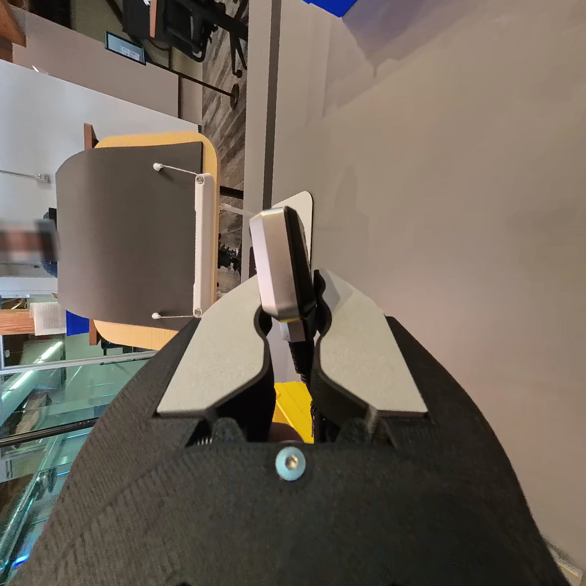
distance camera the grey tabletop at pixel (443, 222)
Spell it out. -> Nine inches.
Compare the depth of the flat silver-and-black HDMI switch at pixel (280, 265) and point (206, 165). Which is farther? -> Point (206, 165).
depth from camera for point (304, 48)
Spell it out. -> Seventeen inches.
Which has more distance from the camera: point (468, 27) or point (116, 311)? -> Point (116, 311).
